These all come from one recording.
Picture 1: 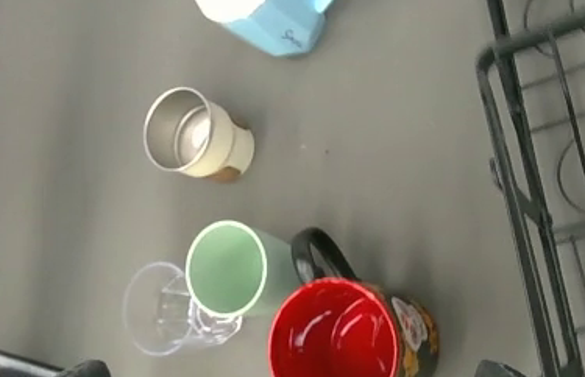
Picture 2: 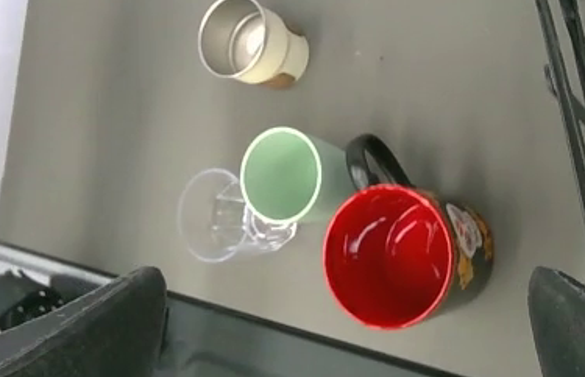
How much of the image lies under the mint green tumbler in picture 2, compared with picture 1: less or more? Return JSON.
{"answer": "more"}
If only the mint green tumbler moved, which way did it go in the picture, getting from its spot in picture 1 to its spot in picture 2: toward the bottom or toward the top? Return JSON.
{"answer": "toward the top"}
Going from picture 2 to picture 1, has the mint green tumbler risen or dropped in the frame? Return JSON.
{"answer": "dropped"}
